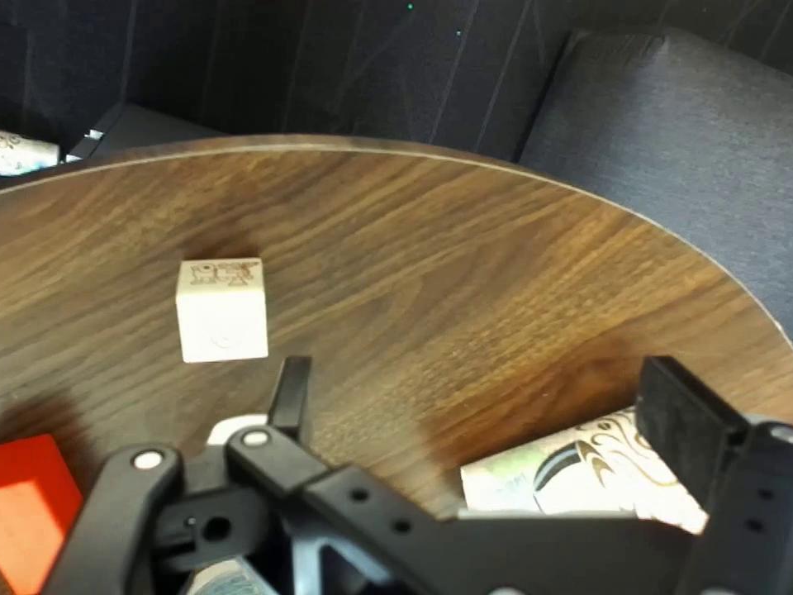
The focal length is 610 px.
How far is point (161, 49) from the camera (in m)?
1.100
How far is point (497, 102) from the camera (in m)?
1.268
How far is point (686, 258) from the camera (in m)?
0.289
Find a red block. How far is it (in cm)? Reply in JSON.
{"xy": [27, 497], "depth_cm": 23.3}
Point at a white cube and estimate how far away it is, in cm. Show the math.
Location: (221, 322)
Edge pixels: (218, 259), (224, 360)
Span in the image = √((224 − 218)² + (360 − 259)²) = 101 px
True span ≈ 3.9 cm
Distance from the camera = focal length × true span ÷ span in the image = 610 × 3.9 ÷ 101 = 23.6 cm
